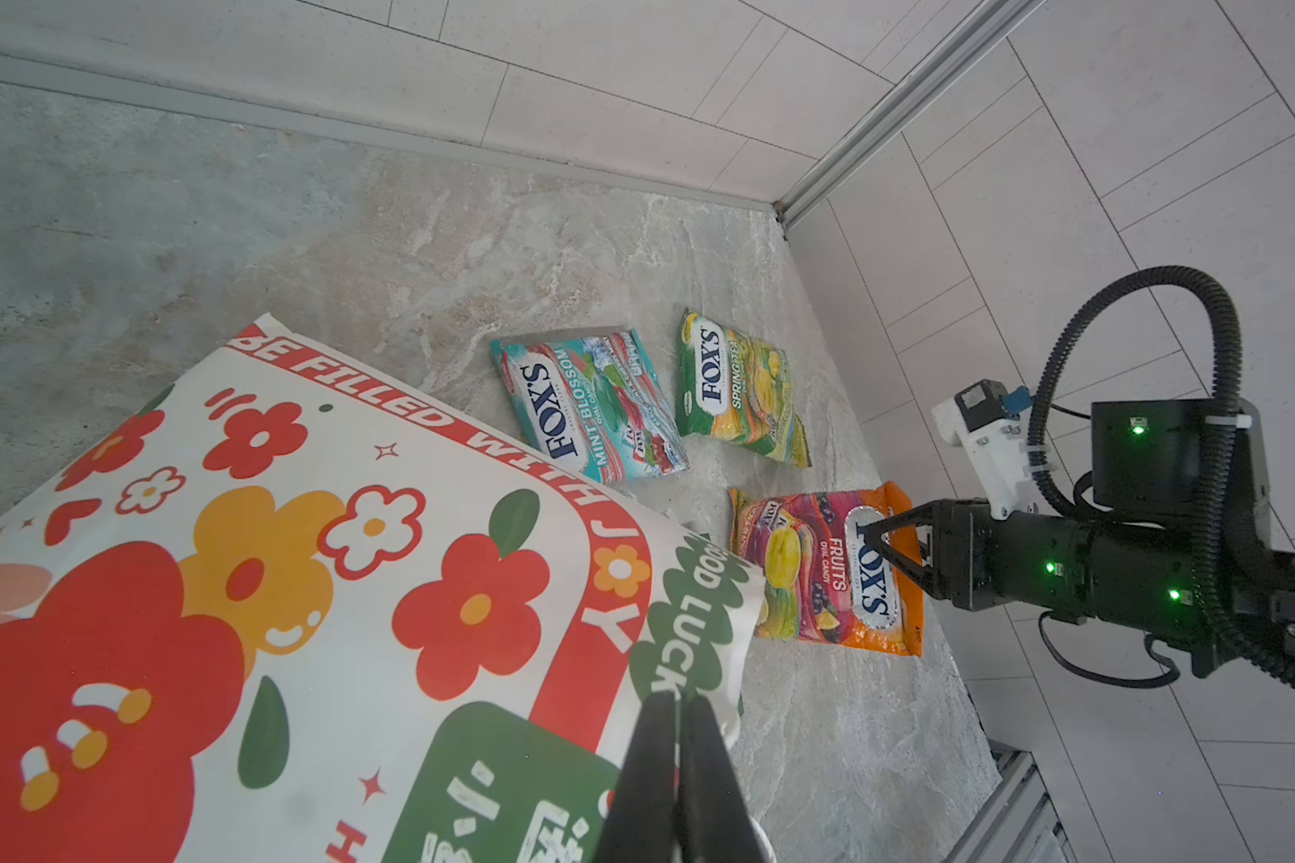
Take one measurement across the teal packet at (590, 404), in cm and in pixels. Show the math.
Actual span ≈ 13.4 cm
Edge pixels: (560, 332), (622, 481)
Span in the image = √((622 − 560)² + (481 − 332)²) = 161 px
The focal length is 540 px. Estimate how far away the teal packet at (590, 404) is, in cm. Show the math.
Depth = focal length × actual span ÷ span in the image = 540 × 13.4 ÷ 161 = 44.9 cm
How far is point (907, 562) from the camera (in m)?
0.421
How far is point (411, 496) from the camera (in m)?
0.200
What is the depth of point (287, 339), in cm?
26.0
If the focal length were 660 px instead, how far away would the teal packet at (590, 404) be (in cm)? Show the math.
Depth = focal length × actual span ÷ span in the image = 660 × 13.4 ÷ 161 = 54.9 cm
